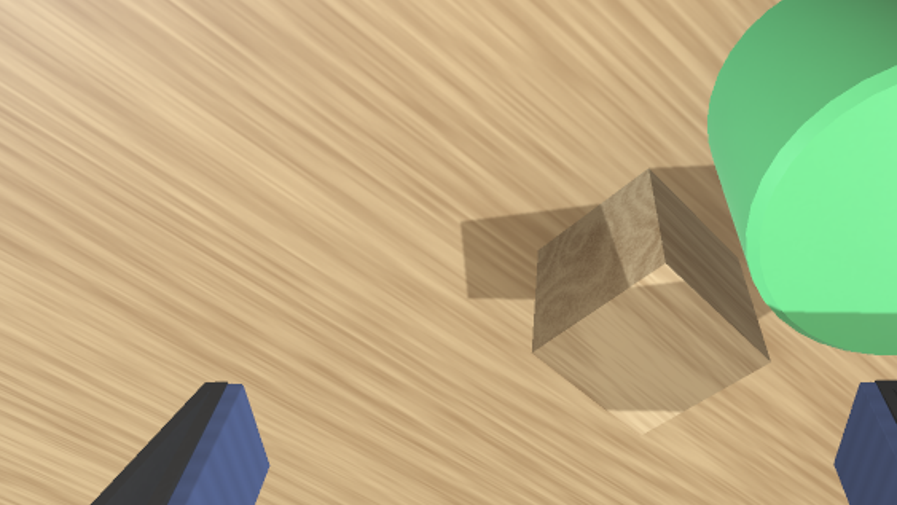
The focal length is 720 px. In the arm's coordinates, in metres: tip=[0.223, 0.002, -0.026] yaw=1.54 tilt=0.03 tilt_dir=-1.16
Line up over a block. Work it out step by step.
Block: pixel (644, 308)
Going straight down, the gripper lands at: (556, 268)
Gap right in the picture ≈ 0.013 m
Gap up in the picture ≈ 0.013 m, ignoring height (the point only appears below the landing spot because of the viewpoint)
Picture right, in the arm's axes = (cos(yaw), sin(yaw)) = (cos(1.54), sin(1.54)) = (0.031, 1.000)
Picture up, in the arm's axes = (-sin(yaw), cos(yaw)) = (-1.000, 0.031)
Move = gap right * picture right + gap up * picture up = 0.013 * (0.031, 1.000) + 0.013 * (-1.000, 0.031) = (-0.013, 0.013) m
New position = tip + move = (0.223, 0.002) + (-0.013, 0.013) = (0.210, 0.015) m
Length of the move = sqrt((-0.013)^2 + 0.013^2) = 0.018 m
Already lined up (within 0.02 m)? 0.018 < 0.02, so yes
